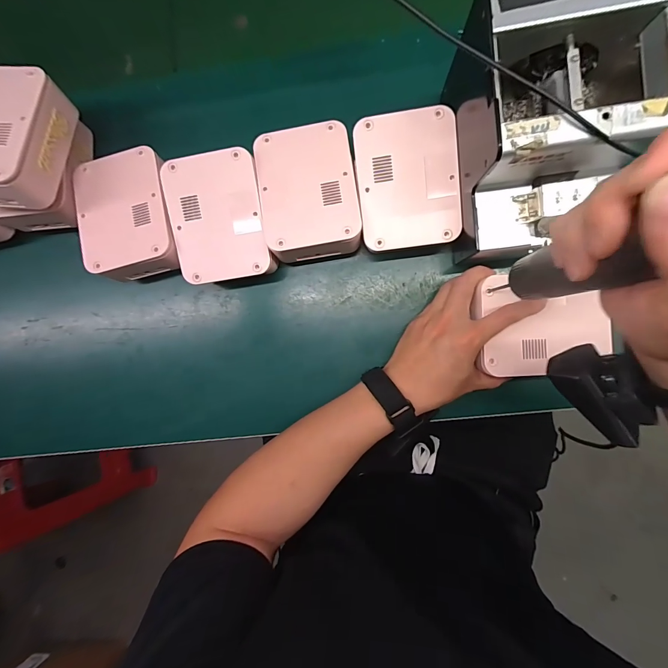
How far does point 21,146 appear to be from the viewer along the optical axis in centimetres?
31.2

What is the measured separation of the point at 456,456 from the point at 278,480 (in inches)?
10.98

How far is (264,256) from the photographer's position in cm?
35.7

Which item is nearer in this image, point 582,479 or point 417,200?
point 417,200

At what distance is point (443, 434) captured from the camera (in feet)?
1.62

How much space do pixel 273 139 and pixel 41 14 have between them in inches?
24.94

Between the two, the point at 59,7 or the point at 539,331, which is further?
the point at 59,7

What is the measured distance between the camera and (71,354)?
1.505 feet

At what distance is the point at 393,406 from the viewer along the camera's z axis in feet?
1.06

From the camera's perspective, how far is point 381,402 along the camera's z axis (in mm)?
325

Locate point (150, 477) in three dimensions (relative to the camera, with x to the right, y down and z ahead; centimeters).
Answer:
(-63.4, 49.5, 119.1)

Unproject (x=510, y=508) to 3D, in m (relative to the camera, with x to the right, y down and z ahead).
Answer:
(0.245, 0.242, 0.479)

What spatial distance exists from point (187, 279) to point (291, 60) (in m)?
0.30

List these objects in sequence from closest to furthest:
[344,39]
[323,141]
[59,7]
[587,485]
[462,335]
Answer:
1. [462,335]
2. [323,141]
3. [344,39]
4. [59,7]
5. [587,485]

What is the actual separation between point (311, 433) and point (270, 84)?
42.2cm

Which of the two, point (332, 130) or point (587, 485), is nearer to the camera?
point (332, 130)

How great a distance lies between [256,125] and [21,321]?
1.271ft

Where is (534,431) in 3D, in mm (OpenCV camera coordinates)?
(290, 140, 498)

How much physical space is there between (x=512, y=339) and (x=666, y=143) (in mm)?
217

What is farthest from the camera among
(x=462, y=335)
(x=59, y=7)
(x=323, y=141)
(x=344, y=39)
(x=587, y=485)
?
(x=587, y=485)

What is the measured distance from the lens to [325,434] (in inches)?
13.12

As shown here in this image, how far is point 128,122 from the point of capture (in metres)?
0.42

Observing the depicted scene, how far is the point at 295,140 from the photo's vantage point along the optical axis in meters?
0.35
